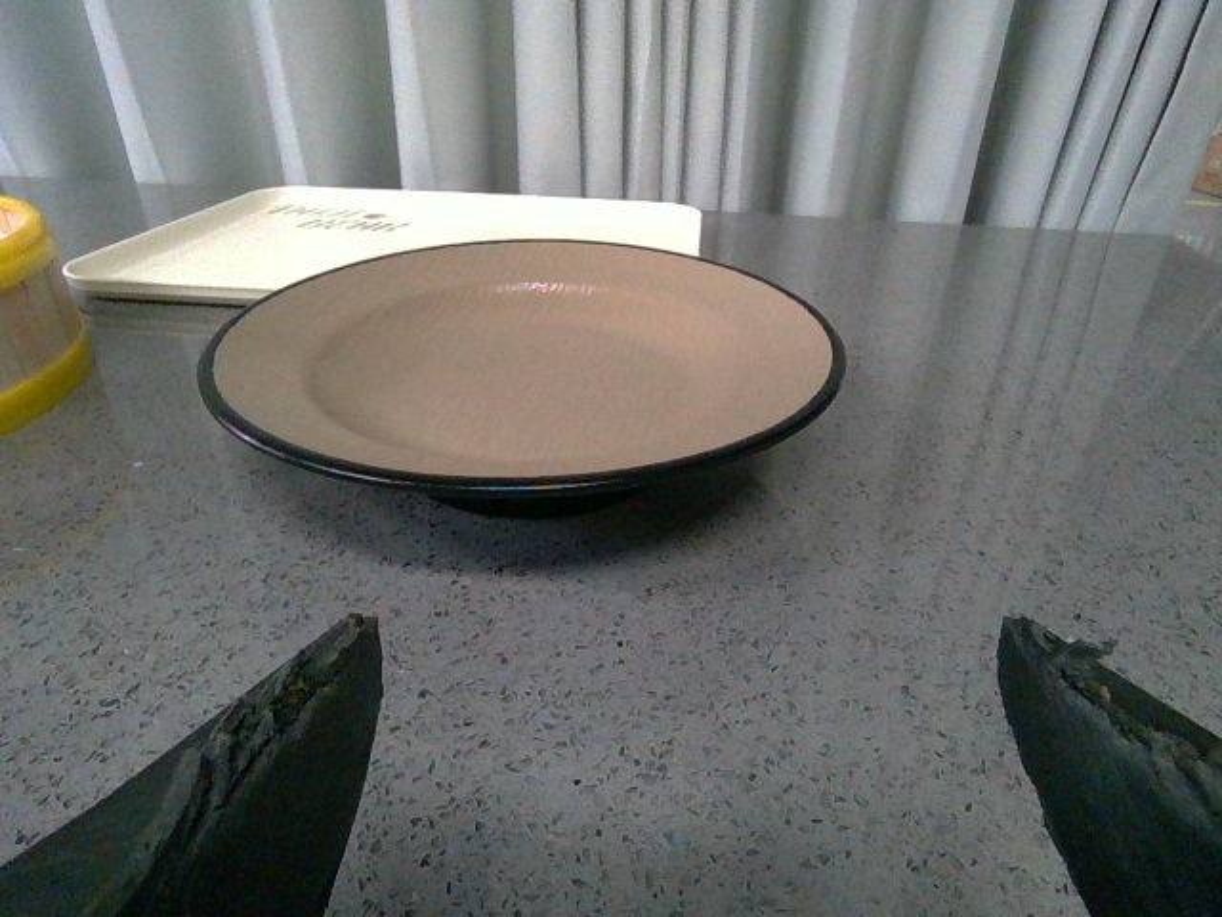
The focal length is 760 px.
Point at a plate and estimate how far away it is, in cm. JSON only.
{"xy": [493, 377], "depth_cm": 31.3}
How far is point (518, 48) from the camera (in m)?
0.622
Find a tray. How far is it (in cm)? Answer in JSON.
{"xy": [264, 239], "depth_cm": 56.9}
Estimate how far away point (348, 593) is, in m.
0.221
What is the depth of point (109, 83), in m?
0.682
